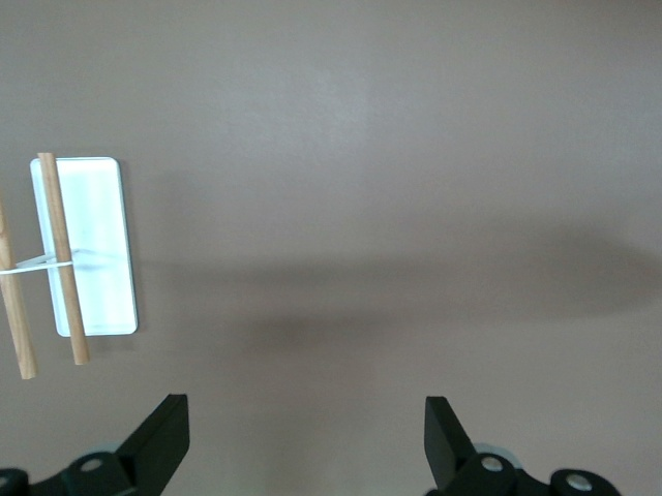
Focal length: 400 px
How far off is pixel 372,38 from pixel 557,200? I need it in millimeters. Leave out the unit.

340

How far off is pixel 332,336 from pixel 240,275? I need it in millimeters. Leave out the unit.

159

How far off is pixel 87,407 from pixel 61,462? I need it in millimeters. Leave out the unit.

99

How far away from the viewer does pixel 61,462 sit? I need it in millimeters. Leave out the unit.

596

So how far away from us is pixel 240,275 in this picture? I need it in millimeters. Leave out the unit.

561

